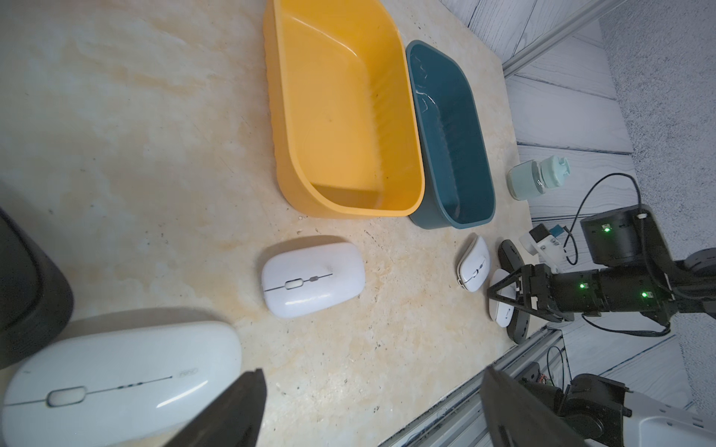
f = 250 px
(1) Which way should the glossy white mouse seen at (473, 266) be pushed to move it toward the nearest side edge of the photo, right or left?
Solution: Right.
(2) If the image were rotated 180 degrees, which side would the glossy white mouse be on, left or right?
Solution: Left.
